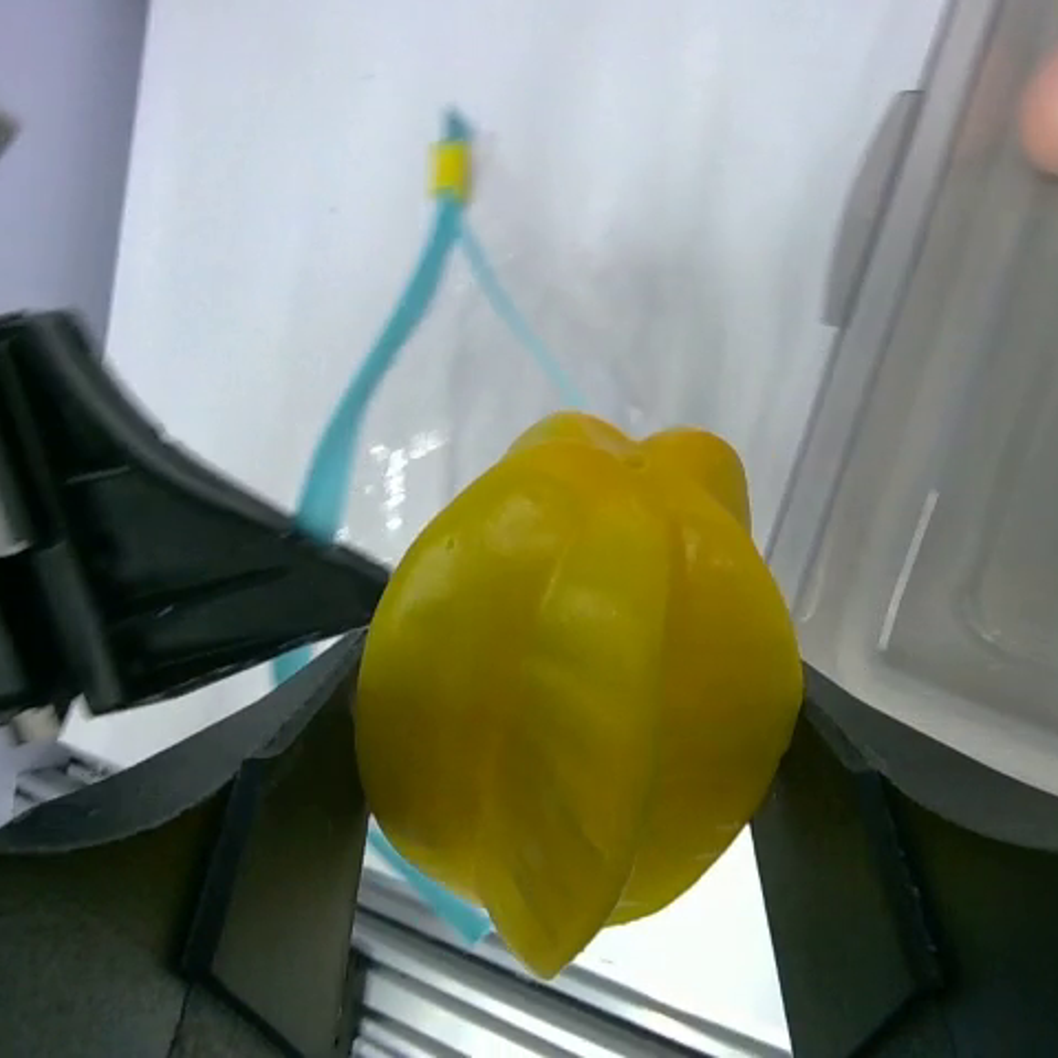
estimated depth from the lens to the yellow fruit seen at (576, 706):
10.0 cm.
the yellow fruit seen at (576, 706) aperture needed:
6.8 cm.
